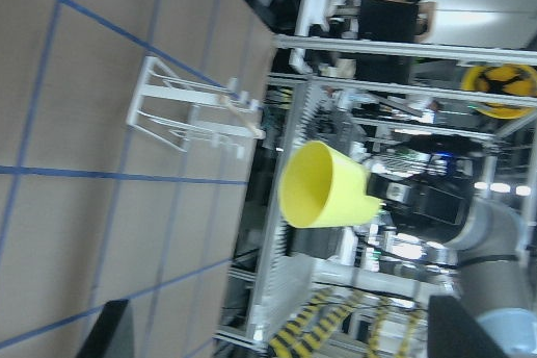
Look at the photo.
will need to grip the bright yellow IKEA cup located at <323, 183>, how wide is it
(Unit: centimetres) about 9.5 centimetres
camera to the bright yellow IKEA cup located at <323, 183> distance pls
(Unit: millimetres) about 532 millimetres
